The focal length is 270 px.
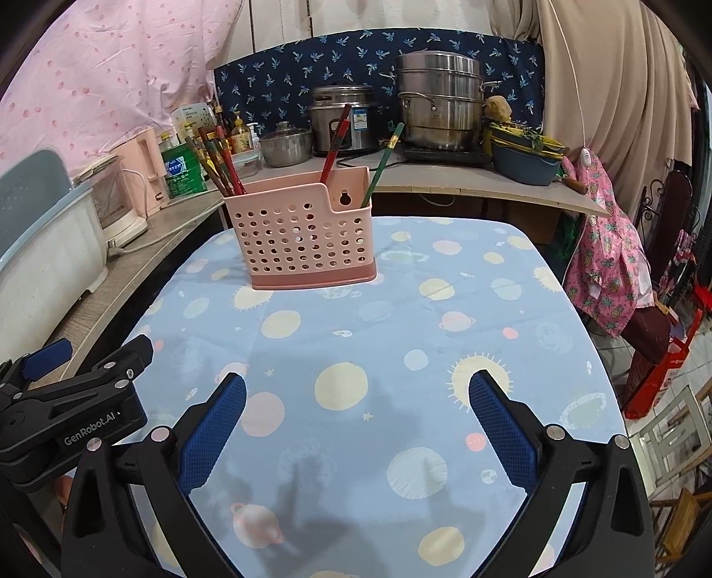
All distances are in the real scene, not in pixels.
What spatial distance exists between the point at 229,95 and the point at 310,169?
717 millimetres

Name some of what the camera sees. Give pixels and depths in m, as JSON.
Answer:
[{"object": "holder", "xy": [307, 236], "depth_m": 0.333}]

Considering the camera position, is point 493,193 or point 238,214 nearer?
point 238,214

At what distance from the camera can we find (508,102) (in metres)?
0.76

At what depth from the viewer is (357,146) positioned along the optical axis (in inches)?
32.25

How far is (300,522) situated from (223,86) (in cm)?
146.7

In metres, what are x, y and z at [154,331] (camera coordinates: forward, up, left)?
(0.332, -0.050, 0.307)

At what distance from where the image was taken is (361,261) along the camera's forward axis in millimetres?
366

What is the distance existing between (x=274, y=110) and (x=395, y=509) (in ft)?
4.45

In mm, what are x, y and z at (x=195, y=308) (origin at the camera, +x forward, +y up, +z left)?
(366, -15, 245)

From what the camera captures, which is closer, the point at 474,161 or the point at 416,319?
the point at 416,319

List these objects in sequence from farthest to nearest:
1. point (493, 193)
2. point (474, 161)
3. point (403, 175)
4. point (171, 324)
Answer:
1. point (474, 161)
2. point (403, 175)
3. point (493, 193)
4. point (171, 324)

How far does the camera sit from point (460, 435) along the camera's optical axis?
0.679 feet

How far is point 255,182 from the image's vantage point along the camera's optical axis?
1.125 ft

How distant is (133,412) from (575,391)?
352mm

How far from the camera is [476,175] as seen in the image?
2.177 ft

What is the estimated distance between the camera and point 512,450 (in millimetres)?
70

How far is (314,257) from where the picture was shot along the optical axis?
354 millimetres
